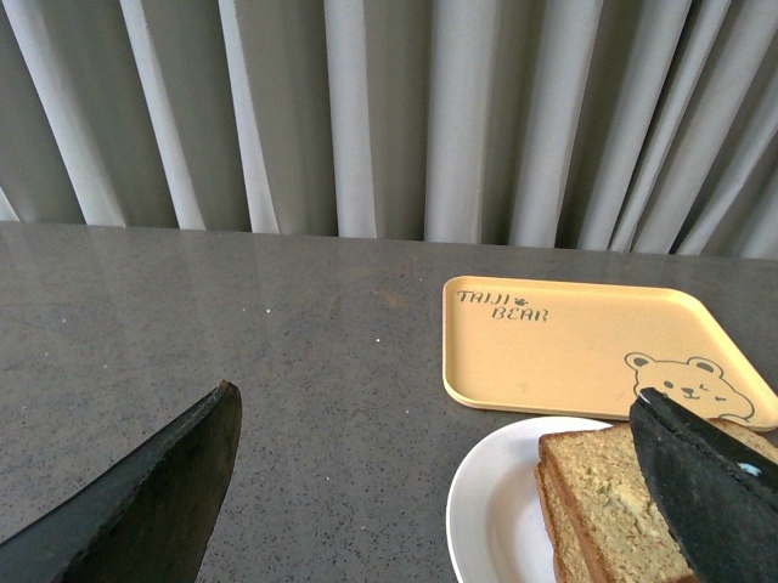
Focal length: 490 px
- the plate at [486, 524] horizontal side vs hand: Right
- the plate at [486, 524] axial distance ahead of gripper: 0.131 metres
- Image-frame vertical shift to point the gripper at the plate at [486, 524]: Down
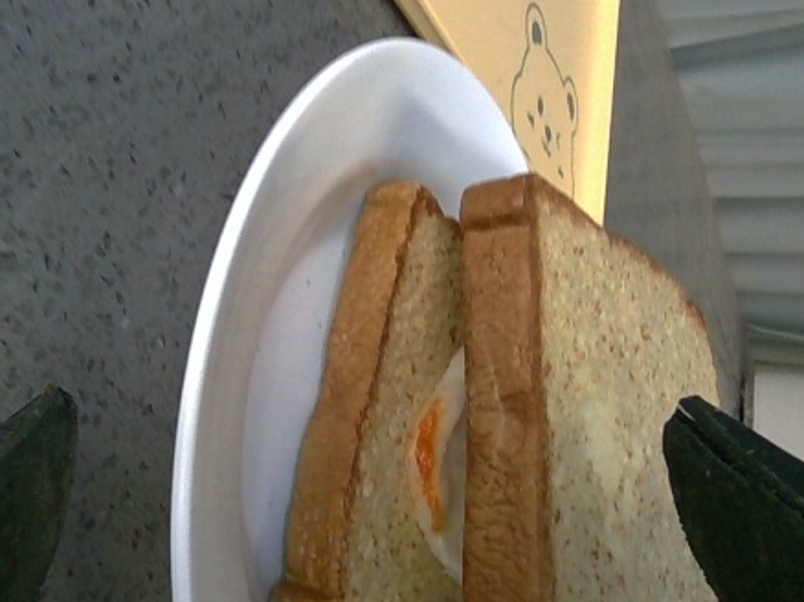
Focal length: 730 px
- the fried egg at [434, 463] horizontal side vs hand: Right
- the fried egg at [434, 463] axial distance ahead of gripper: 0.059 metres
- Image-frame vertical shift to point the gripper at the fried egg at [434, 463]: Down
